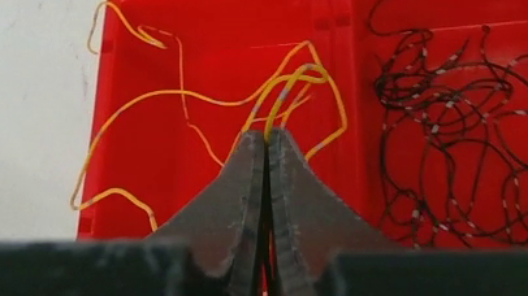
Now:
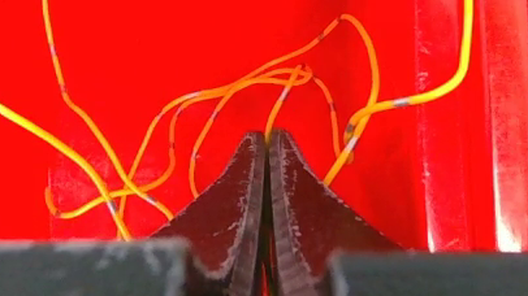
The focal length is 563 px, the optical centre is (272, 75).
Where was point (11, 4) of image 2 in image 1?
[163, 90]
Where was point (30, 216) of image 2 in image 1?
[162, 196]
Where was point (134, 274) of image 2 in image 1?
on the gripper
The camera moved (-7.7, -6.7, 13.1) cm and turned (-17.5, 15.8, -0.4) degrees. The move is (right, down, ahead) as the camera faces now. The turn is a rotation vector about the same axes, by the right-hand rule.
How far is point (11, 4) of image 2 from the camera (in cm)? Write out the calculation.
Match in image 1: (163, 90)
Lens distortion: small
Without the rotation = (163, 90) rotated by (17.5, -15.8, 0.4) degrees = (-21, -96)
Shift in y = -96 - 4 = -100 px
Pixels from centre = -96 - 75 = -171 px
Depth = (focal length * move down - pixels from centre * move ahead) / shift = (563 * (-6.7) - (-171) * 13.1) / (-100) = (-3772.1 - (-2240.1)) / (-100) = -1532 / (-100) = 15.3 cm
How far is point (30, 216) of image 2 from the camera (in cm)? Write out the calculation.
Match in image 1: (162, 196)
Lens distortion: small
Without the rotation = (162, 196) rotated by (17.5, -15.8, 0.4) degrees = (-11, 23)
Shift in y = 23 - 216 = -193 px
Pixels from centre = 23 - 75 = -52 px
Depth = (focal length * move down - pixels from centre * move ahead) / shift = (563 * (-6.7) - (-52) * 13.1) / (-193) = (-3772.1 - (-681.2)) / (-193) = -3090.9 / (-193) = 16.0 cm
